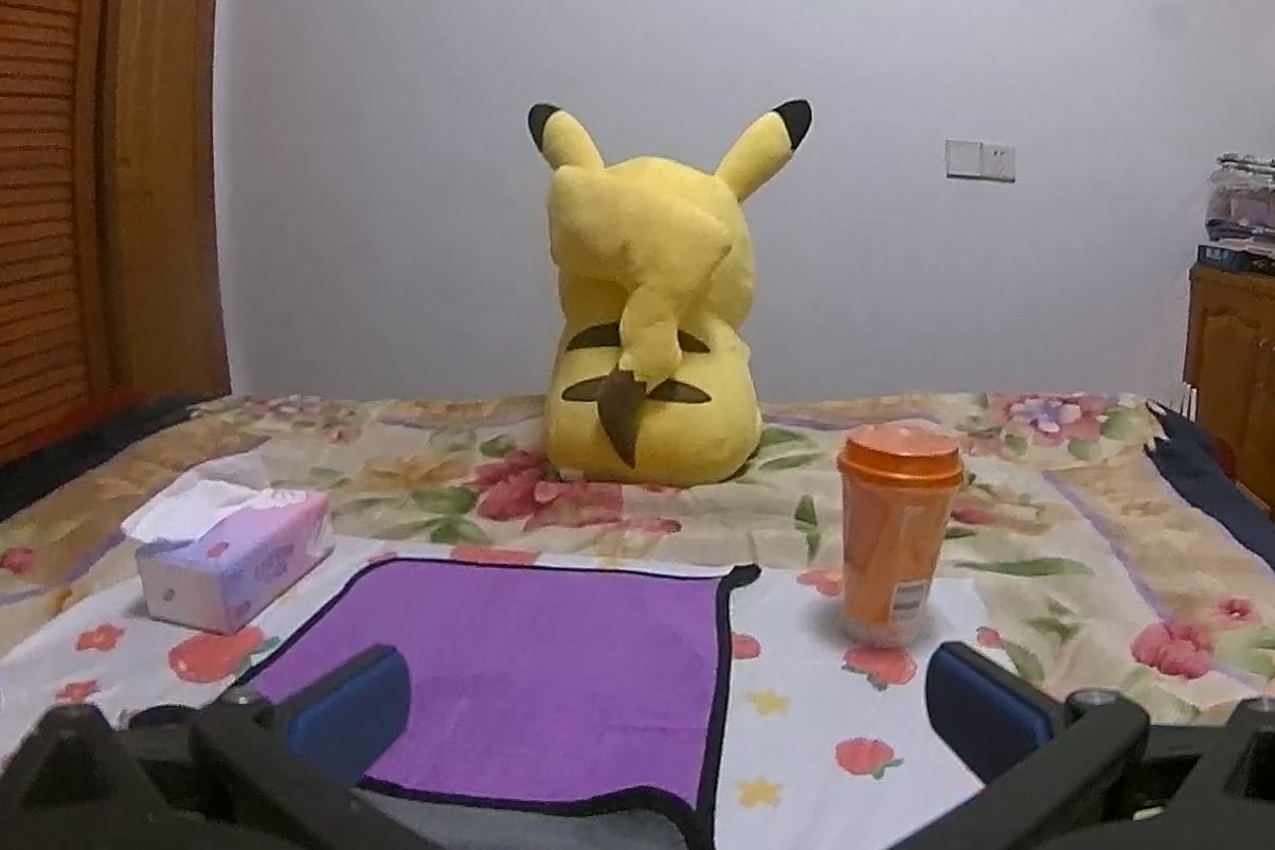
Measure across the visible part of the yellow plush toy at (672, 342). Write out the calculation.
Actual size ≈ 34.9 cm
Endpoints: (670, 161), (675, 484)
Size in pixels = √((675 − 670)² + (484 − 161)²) = 323 px
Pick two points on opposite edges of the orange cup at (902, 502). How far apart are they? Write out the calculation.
Actual size ≈ 14.1 cm
Endpoints: (900, 424), (907, 642)
Size in pixels = √((907 − 900)² + (642 − 424)²) = 218 px
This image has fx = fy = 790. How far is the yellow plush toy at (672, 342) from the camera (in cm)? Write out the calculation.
Distance from the camera = focal length × actual size / size in pixels = 790 × 34.9 / 323 = 85.4 cm
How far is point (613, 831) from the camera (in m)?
0.308
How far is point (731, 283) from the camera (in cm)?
85.0
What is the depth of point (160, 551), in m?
0.471
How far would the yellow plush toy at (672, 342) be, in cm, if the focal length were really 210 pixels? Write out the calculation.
Distance from the camera = focal length × actual size / size in pixels = 210 × 34.9 / 323 = 22.7 cm
